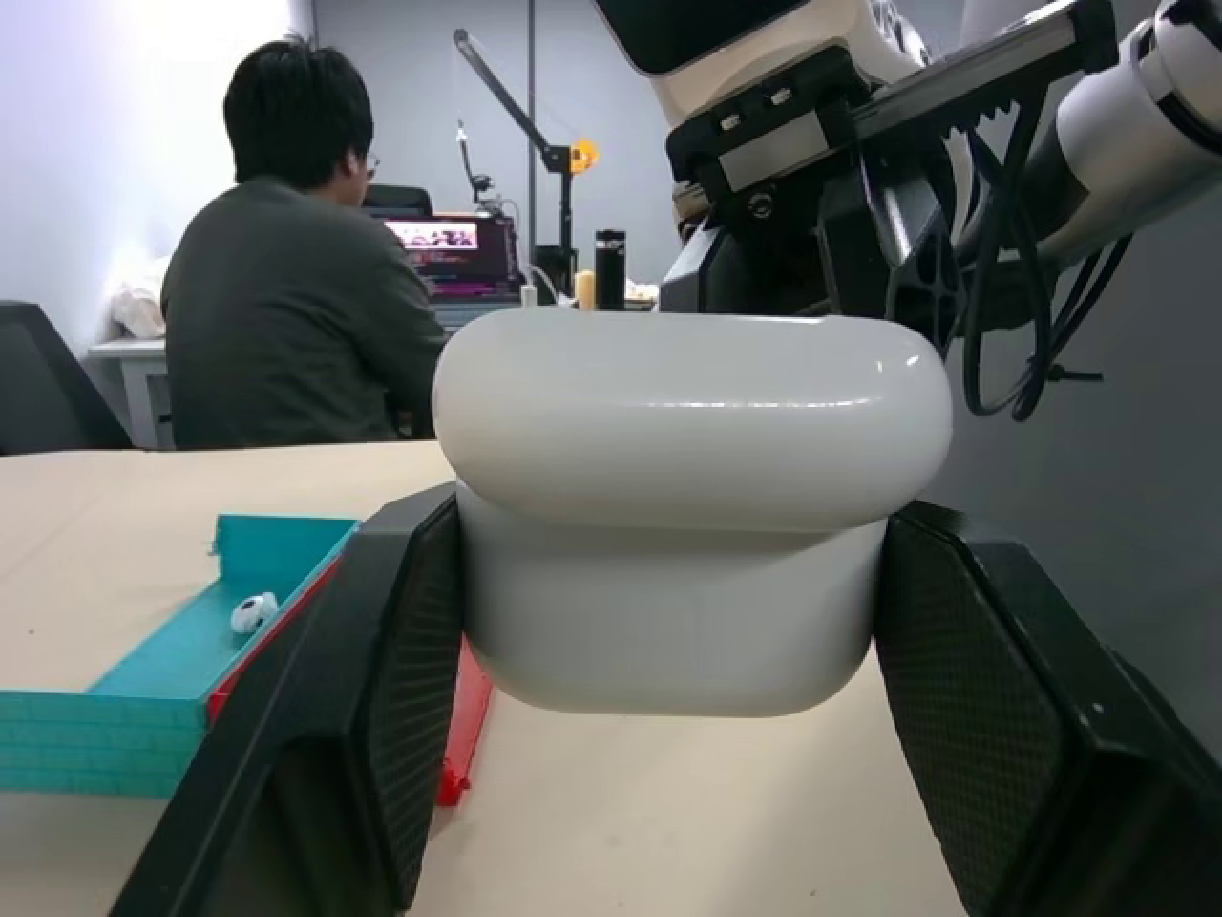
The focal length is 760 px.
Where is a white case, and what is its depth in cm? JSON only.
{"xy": [695, 516], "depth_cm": 7.8}
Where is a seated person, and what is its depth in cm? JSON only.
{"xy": [298, 306], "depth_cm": 90.4}
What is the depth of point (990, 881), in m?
0.067
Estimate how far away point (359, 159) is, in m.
0.967
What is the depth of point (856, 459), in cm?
7.3
